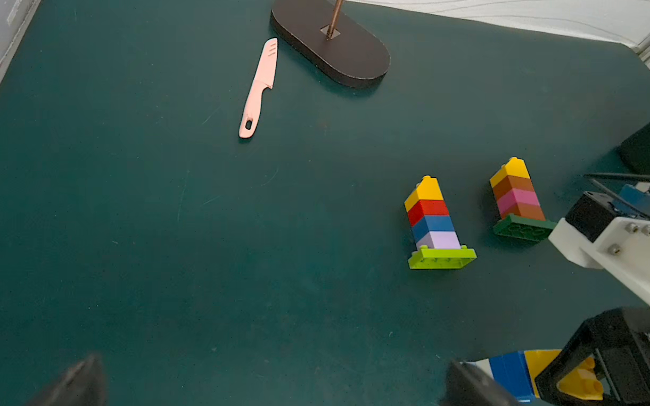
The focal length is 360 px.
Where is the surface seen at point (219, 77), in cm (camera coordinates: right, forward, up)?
(-15.0, 47.9, 16.6)

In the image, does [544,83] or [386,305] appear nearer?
[386,305]

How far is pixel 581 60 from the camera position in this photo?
0.742m

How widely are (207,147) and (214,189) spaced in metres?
0.058

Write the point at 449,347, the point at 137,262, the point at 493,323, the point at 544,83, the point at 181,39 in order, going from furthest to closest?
1. the point at 544,83
2. the point at 181,39
3. the point at 493,323
4. the point at 449,347
5. the point at 137,262

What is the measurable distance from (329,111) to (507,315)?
0.310m

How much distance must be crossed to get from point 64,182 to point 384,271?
358 mm

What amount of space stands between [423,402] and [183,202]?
29.9 centimetres

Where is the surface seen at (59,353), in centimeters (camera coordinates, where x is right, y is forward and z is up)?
(-22.7, 28.2, -12.0)

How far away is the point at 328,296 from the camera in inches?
14.75

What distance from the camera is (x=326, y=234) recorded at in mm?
408

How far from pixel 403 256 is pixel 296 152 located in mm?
171

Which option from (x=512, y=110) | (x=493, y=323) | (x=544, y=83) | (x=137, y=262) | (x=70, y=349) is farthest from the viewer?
(x=544, y=83)

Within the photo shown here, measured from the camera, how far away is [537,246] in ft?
1.592

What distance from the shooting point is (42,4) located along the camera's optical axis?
455mm

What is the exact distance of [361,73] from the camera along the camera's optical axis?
0.532 metres

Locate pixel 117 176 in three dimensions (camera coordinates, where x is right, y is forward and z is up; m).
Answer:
(-0.231, 0.369, 0.028)

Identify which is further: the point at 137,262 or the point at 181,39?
the point at 181,39

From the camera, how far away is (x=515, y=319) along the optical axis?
0.425 metres

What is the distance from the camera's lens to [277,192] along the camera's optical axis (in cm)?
41.6

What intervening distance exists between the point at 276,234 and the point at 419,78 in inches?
14.16

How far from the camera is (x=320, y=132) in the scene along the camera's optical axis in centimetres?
47.9

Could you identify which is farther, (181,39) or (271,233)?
(181,39)
